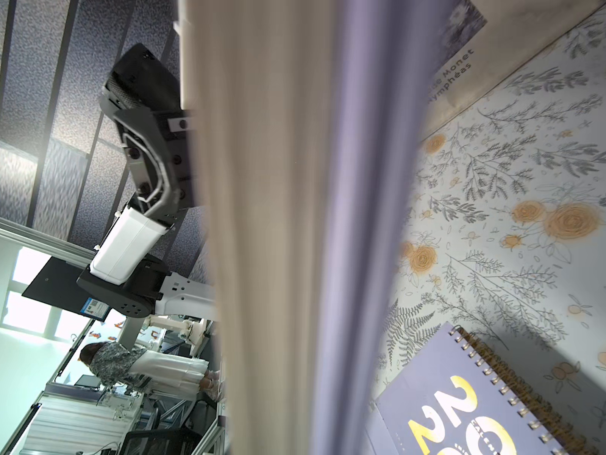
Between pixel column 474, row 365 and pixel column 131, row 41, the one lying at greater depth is pixel column 131, row 41.
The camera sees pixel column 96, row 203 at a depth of 65.5 cm.
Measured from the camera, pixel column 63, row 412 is 241.8 cm away.
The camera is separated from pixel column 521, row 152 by 36.6 cm.
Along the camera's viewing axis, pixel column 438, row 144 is 50.0 cm out.
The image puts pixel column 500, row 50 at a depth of 42.0 cm.
